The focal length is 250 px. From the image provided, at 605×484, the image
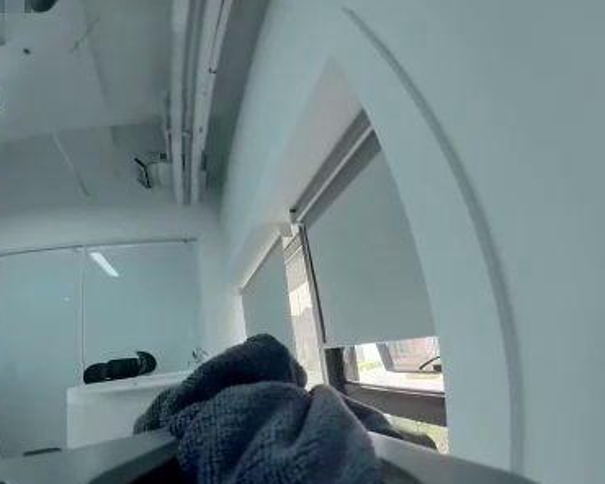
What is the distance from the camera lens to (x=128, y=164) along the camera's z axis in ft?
8.01

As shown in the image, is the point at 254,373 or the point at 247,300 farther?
the point at 247,300

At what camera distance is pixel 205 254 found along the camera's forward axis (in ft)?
7.99

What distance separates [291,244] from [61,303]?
230.6 cm

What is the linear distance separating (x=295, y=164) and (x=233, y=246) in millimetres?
1054

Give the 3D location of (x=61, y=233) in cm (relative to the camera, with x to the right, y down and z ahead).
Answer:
(-244.5, -24.3, 190.6)

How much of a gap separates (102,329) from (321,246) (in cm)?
216.3

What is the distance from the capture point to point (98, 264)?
6.477 feet

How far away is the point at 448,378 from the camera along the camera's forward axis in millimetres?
288

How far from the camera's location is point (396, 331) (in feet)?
2.20

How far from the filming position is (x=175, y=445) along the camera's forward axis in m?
0.05

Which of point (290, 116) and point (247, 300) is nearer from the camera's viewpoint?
point (290, 116)

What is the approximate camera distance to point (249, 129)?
138.7 centimetres

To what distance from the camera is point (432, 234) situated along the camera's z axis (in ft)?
1.18

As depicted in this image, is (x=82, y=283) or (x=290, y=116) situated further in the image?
(x=82, y=283)

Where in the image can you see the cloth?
[273,468]

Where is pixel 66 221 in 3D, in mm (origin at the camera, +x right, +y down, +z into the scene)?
(-2429, -363, 1971)

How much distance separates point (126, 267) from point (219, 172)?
4.873 feet
